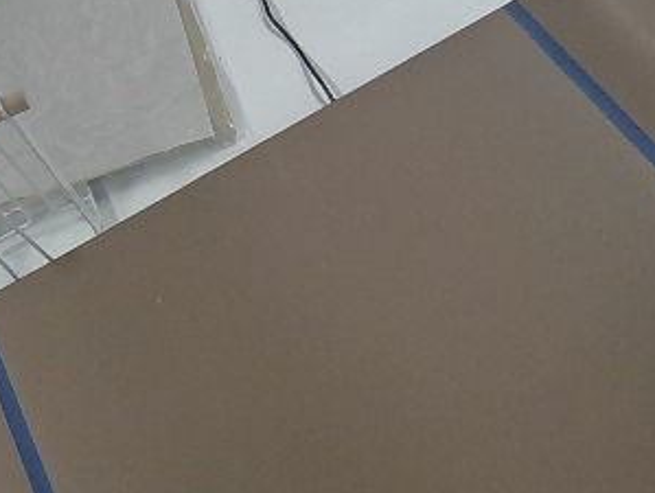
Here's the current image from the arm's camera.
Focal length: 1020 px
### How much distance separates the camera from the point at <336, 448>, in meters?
about 0.552 m

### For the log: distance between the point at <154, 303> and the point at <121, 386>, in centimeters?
about 5.6 cm

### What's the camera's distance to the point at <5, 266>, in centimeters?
about 70.1 cm

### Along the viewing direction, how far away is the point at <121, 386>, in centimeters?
about 59.6 cm

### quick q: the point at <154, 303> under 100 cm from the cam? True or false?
true

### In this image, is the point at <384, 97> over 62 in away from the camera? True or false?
false

